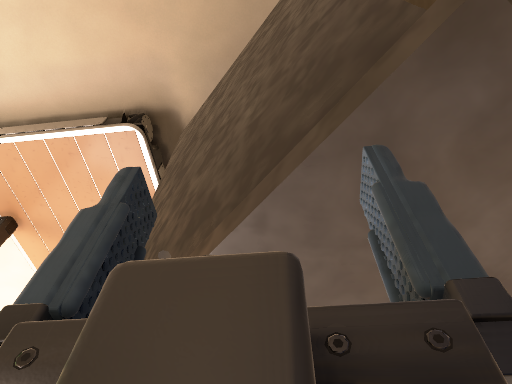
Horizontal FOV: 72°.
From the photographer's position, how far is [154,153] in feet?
3.51

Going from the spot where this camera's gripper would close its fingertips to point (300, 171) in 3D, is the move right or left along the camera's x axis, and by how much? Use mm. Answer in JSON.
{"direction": "right", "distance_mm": 28}

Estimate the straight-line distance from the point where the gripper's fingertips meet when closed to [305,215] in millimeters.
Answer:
80

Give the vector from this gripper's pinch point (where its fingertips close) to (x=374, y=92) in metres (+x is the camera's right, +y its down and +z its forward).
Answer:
(0.062, -0.047, 0.024)

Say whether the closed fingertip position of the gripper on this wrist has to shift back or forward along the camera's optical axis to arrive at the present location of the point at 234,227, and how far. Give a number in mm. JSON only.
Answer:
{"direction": "forward", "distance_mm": 80}

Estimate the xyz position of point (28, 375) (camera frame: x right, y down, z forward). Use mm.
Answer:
(-43, 35, 67)

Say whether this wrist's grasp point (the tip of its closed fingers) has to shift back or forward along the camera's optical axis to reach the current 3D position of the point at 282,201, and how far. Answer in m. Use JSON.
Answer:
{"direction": "forward", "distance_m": 0.065}

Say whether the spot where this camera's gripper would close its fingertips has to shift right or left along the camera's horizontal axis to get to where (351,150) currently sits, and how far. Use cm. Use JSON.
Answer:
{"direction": "right", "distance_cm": 5.6}

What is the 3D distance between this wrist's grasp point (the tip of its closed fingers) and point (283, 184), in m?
0.06

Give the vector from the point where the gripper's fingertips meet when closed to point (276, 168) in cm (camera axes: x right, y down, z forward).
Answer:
(1.5, -1.2, 7.6)

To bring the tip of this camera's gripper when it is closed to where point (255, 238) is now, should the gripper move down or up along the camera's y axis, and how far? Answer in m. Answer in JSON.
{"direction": "down", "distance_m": 0.036}

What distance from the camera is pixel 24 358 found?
70mm

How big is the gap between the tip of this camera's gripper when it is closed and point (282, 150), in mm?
135

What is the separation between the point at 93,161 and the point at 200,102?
36.1 centimetres

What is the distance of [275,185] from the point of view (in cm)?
22.0

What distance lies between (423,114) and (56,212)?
48.01 inches

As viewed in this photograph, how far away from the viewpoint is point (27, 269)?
1.52 meters

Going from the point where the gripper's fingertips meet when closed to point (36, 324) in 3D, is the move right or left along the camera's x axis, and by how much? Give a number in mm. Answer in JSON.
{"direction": "left", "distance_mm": 46}

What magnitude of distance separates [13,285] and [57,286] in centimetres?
184.3

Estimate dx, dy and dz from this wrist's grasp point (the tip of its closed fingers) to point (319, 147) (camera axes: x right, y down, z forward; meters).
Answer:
(0.037, -0.021, 0.042)
